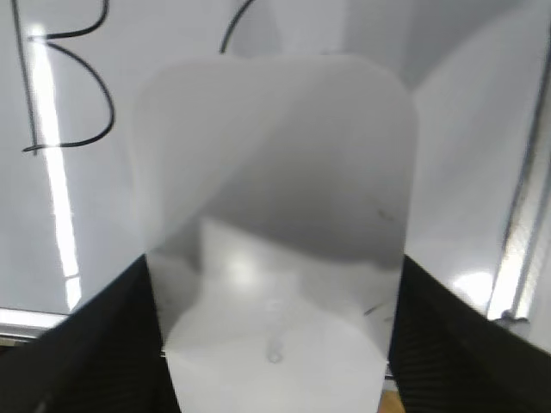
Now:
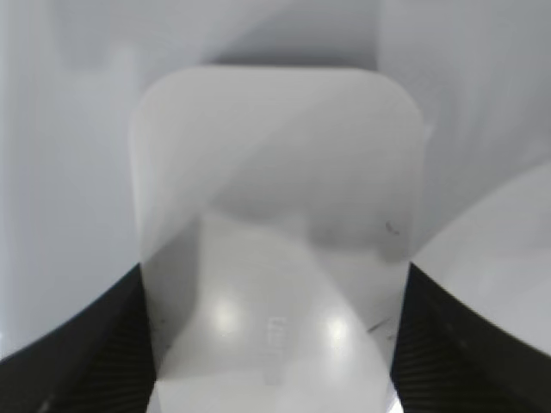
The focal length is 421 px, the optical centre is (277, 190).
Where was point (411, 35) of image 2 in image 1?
out of view
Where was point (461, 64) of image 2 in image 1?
out of view
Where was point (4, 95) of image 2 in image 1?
out of view
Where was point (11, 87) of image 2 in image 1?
out of view
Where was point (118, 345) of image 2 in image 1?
on the gripper
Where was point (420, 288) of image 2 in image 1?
on the gripper
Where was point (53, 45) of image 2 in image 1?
out of view
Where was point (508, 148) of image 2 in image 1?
out of view
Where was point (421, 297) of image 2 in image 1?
on the gripper
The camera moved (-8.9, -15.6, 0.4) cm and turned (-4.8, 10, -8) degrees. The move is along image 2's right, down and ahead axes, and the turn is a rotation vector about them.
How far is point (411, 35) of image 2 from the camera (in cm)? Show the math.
Same point in image 1: out of view, so can't triangulate
Depth by eye ≈ 9.8 cm
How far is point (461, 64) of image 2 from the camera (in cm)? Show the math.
Same point in image 1: out of view, so can't triangulate
Depth by eye ≈ 10.2 cm
